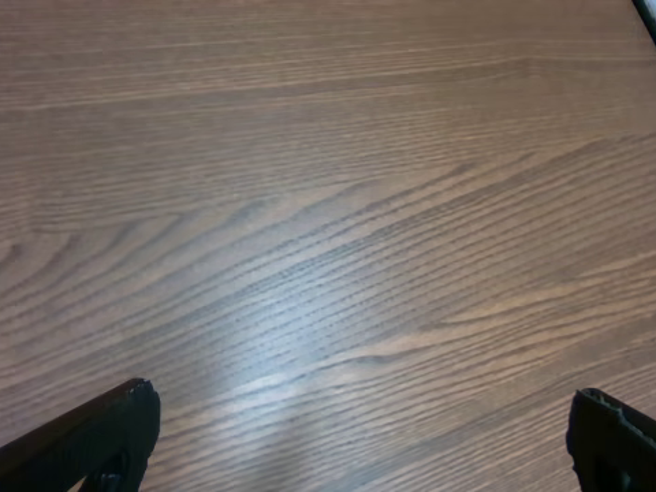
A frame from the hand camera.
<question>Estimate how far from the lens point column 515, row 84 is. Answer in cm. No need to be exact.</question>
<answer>42 centimeters</answer>
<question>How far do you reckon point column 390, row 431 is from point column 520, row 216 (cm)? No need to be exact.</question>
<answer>21 centimeters</answer>
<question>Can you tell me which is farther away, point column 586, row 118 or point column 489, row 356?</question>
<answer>Point column 586, row 118</answer>
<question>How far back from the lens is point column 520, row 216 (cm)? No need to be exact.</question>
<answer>37 centimeters</answer>
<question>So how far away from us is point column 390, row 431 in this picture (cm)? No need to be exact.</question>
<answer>29 centimeters</answer>
